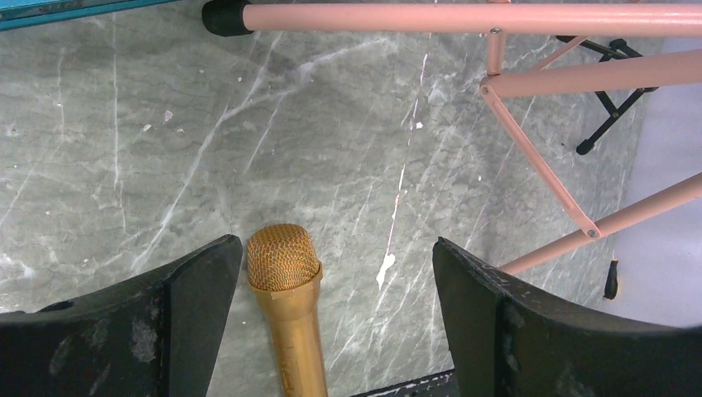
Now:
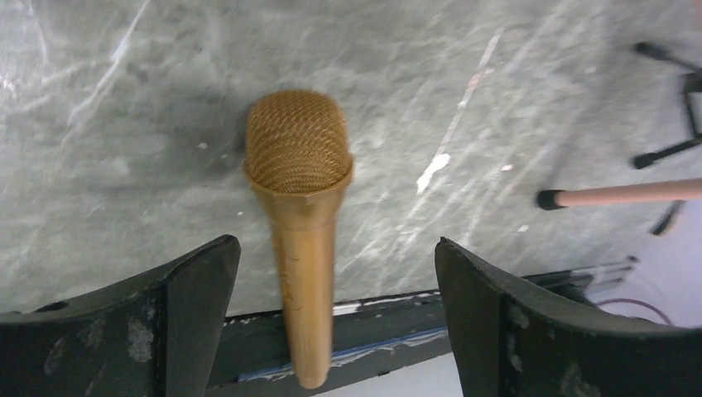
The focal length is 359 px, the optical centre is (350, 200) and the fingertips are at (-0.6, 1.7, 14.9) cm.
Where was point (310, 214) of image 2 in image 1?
[297, 304]
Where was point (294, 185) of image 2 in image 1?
[283, 284]
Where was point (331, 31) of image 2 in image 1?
[293, 186]
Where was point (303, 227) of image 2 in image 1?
[293, 316]
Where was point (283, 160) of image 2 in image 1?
[274, 269]
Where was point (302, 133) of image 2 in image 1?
[284, 249]
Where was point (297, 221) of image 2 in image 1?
[288, 311]
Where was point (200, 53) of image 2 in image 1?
[214, 212]
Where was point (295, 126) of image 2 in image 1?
[278, 245]
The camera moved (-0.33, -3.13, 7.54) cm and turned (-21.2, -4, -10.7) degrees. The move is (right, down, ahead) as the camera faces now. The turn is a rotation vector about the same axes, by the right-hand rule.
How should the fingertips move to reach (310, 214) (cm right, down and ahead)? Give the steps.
Same point in image 1: (297, 304)
Lens distortion: small
Without the rotation = (297, 304) rotated by (21.2, 4, 10.7) degrees = (318, 160)
Shift in y = 160 − 214 = -54 px
Pixels from centre = 160 − 200 = -40 px
Depth = (focal length × move down − pixels from centre × move ahead) ÷ shift = (359 × (-3.13) − (-40) × 7.54) ÷ (-54) = (-1123.67 − (-301.6)) ÷ (-54) = -822.07 ÷ (-54) = 15.2 cm
Right of the camera = (x − centre x) × depth ÷ focal length = (310 − 350) × 15.2 ÷ 359 = -1.7 cm
Down from the camera = (y − centre y) × depth ÷ focal length = (214 − 200) × 15.2 ÷ 359 = 0.6 cm
Offset = (right, down, depth) − fingertips = (-1.7, 0.6, 15.2) − (-0.6, 1.7, 14.9) = (-1.1, -1.1, 0.3) cm
If I closed now, would that point be between the fingertips? maybe
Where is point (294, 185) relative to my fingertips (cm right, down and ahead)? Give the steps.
Same point in image 1: (283, 284)
Lens distortion: small
Without the rotation = (283, 284) rotated by (21.2, 4, 10.7) degrees = (308, 139)
Shift in y = 139 − 185 = -46 px
Pixels from centre = 139 − 200 = -61 px
Depth = (focal length × move down − pixels from centre × move ahead) ÷ shift = (359 × (-3.13) − (-61) × 7.54) ÷ (-46) = (-1123.67 − (-459.94)) ÷ (-46) = -663.73 ÷ (-46) = 14.4 cm
Right of the camera = (x − centre x) × depth ÷ focal length = (294 − 350) × 14.4 ÷ 359 = -2.2 cm
Down from the camera = (y − centre y) × depth ÷ focal length = (185 − 200) × 14.4 ÷ 359 = -0.6 cm
Offset = (right, down, depth) − fingertips = (-2.2, -0.6, 14.4) − (-0.6, 1.7, 14.9) = (-1.6, -2.3, -0.5) cm
If I closed now, would that point be between the fingertips? no
